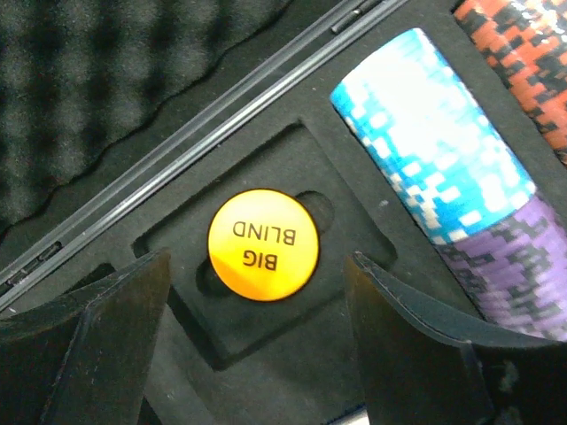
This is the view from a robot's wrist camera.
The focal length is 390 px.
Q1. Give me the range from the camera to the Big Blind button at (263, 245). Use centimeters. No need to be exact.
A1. 17 centimeters

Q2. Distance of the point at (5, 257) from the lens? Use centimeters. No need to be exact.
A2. 17 centimeters

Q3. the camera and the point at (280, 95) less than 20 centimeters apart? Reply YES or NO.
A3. YES

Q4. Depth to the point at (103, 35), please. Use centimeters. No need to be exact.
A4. 13 centimeters

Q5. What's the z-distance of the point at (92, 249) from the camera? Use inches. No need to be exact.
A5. 7 inches

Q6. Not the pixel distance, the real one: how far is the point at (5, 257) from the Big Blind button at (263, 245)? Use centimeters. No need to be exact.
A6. 12 centimeters

